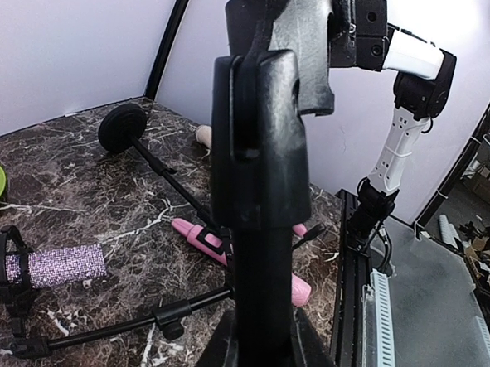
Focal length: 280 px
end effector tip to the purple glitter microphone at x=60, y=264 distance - 9in
